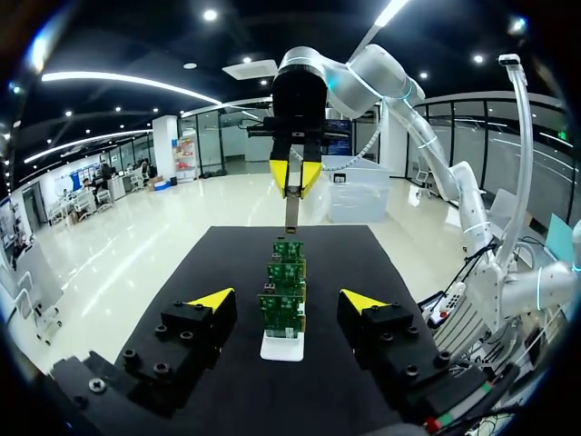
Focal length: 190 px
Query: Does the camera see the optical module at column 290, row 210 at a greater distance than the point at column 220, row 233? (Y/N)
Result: N
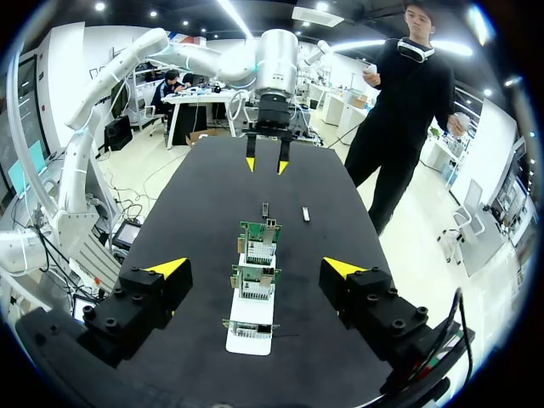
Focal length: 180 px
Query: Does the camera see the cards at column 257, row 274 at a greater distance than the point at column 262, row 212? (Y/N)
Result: N
